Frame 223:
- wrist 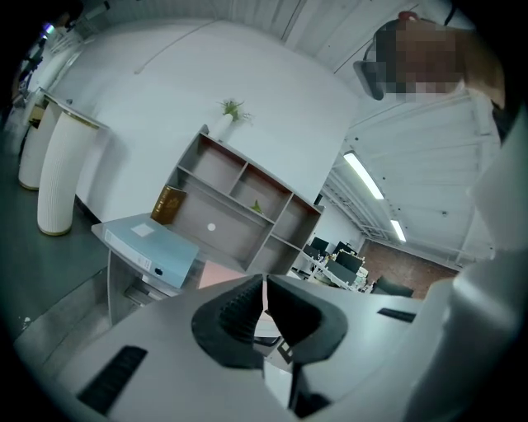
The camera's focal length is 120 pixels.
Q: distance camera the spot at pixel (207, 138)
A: 0.563 m.
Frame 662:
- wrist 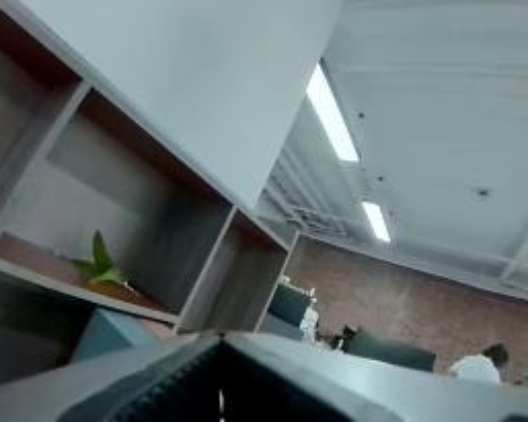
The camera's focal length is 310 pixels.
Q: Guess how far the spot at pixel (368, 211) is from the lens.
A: 3.594 m.
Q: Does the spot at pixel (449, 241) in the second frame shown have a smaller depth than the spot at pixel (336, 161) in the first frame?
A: No.
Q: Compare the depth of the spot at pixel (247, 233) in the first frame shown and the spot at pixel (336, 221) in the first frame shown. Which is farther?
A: The spot at pixel (336, 221) in the first frame shown.
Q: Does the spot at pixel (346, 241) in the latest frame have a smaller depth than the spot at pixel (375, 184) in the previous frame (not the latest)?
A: No.
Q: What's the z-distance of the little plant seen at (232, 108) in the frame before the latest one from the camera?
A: 0.598 m.
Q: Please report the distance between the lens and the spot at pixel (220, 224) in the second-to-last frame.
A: 0.750 m.
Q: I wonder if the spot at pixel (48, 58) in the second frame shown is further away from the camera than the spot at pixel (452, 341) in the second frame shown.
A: No.
